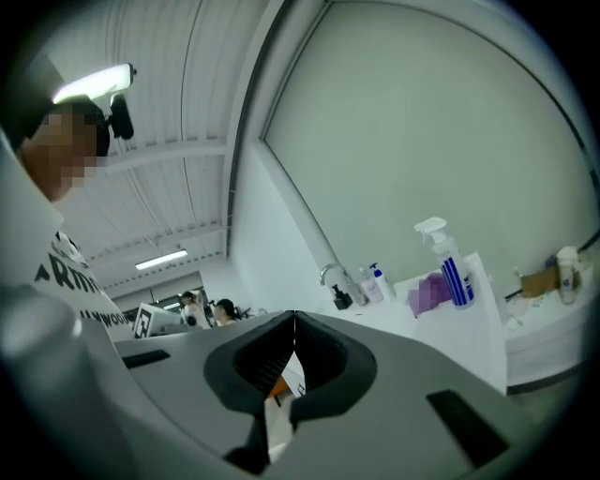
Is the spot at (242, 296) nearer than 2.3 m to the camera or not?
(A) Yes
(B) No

(B) No

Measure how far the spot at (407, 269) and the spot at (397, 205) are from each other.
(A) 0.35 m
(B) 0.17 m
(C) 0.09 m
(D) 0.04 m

(A) 0.35 m

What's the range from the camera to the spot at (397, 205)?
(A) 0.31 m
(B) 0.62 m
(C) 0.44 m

(B) 0.62 m

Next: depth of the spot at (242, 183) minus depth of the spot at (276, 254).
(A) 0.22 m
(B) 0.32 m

(B) 0.32 m

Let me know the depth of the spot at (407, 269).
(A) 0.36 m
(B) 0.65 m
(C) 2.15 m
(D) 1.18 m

(B) 0.65 m

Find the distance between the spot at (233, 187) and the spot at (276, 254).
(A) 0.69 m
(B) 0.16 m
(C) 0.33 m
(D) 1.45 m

(D) 1.45 m

